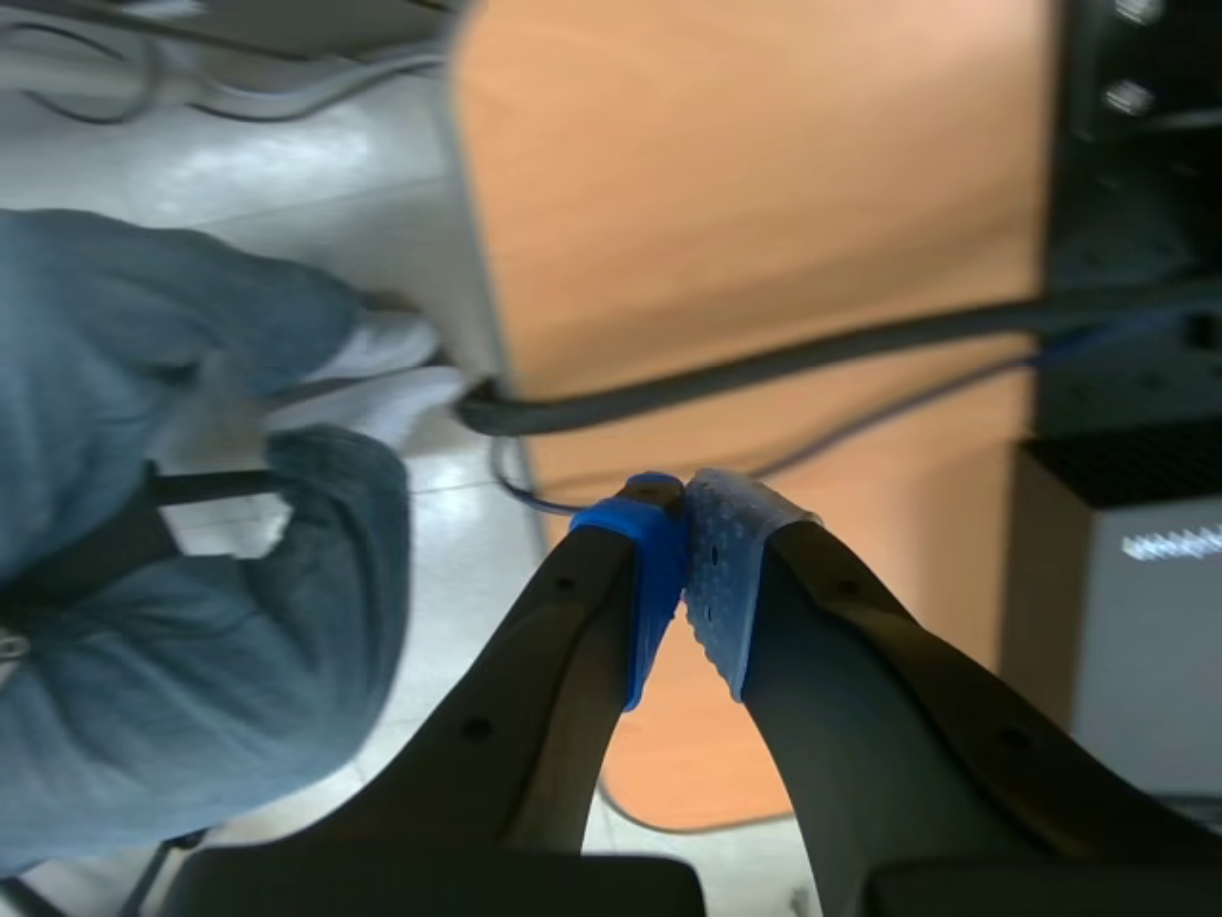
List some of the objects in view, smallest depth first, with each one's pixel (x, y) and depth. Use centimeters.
1. gray metal box: [1114, 612]; 30.3 cm
2. black metal plate: [1135, 199]; 30.3 cm

